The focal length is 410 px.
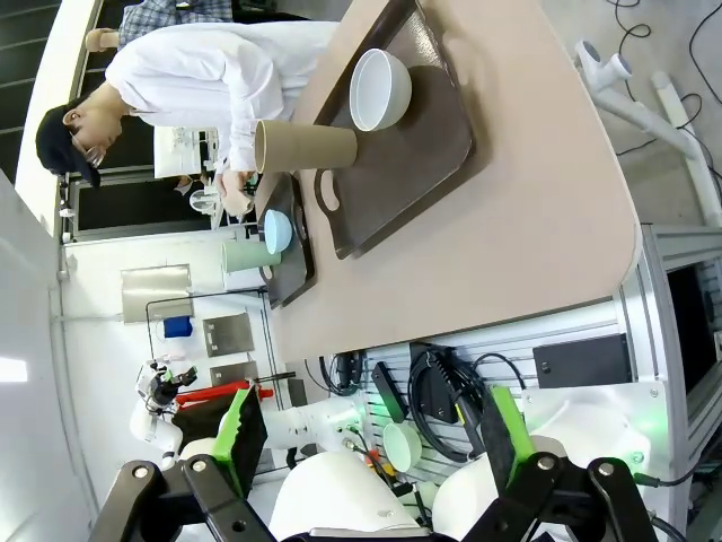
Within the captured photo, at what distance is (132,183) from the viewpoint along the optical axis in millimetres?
4306

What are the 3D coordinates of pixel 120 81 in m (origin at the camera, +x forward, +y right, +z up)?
(0.874, -0.646, 0.527)

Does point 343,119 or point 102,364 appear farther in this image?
point 102,364

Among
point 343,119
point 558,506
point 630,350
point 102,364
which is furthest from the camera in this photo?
point 102,364

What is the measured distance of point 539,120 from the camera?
1.130 ft

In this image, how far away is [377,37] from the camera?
1.778ft

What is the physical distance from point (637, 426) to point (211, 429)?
14.166 ft

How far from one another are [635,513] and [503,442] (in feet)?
0.16

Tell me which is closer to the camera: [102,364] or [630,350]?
[630,350]

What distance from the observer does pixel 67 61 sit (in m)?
3.56

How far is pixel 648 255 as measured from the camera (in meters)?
0.39

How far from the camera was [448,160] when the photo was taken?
18.46 inches

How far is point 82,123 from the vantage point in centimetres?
88.4

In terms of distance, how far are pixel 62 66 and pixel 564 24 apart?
525.9cm

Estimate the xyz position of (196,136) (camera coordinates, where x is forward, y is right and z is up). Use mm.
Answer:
(3189, -1417, 1228)

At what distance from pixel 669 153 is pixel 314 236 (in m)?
1.04

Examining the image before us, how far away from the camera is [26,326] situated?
2.71 meters

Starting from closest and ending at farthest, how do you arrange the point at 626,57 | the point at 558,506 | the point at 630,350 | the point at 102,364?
the point at 558,506
the point at 630,350
the point at 626,57
the point at 102,364

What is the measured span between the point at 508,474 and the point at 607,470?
0.03 metres

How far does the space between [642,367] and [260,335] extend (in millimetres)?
4607

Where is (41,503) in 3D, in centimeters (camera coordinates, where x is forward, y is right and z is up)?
(224.3, -264.2, -184.3)

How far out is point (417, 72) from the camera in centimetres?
49.2

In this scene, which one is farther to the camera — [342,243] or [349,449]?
[349,449]
